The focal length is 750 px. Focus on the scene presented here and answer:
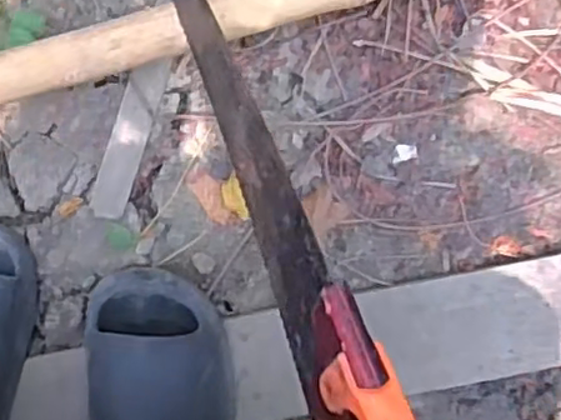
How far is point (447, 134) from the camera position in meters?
0.719

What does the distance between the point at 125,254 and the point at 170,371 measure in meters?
0.127

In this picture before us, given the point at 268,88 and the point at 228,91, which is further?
the point at 268,88

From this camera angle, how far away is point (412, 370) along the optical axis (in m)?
0.696

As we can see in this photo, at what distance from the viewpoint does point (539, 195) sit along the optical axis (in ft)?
2.376

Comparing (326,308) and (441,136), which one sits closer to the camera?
(326,308)

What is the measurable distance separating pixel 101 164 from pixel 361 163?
0.792 feet

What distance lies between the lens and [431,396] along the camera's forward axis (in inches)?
27.77

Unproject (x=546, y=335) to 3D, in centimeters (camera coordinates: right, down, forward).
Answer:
(22.7, 10.7, 69.4)

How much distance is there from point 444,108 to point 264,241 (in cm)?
25.2

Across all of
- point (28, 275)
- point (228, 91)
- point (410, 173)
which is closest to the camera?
point (228, 91)

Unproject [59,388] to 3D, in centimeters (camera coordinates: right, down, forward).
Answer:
(-19.8, 15.9, 66.1)

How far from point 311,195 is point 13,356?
0.300 metres

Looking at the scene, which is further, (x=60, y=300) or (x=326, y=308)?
(x=60, y=300)

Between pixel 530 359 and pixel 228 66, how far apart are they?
0.374 metres

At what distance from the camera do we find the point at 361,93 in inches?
28.08

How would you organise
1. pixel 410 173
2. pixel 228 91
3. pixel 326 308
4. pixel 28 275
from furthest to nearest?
pixel 410 173
pixel 28 275
pixel 228 91
pixel 326 308

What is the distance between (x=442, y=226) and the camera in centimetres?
71.1

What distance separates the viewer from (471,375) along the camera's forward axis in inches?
27.57

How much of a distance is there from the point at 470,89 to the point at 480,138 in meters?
0.046

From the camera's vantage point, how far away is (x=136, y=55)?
23.69 inches

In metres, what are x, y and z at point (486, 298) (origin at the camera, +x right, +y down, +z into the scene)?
(0.177, 0.076, 0.693)

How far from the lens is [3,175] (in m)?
0.671
